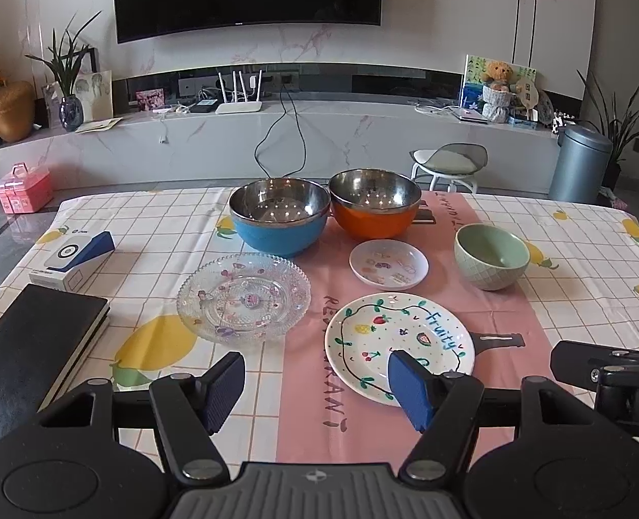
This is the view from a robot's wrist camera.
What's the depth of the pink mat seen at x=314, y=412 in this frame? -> 302 millimeters
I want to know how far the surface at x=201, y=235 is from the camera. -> 523 millimeters
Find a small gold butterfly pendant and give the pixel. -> Not visible
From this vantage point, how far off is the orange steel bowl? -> 450 millimeters
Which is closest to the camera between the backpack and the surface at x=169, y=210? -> Backpack not found
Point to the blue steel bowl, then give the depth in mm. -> x=281, y=224, 419 millimeters
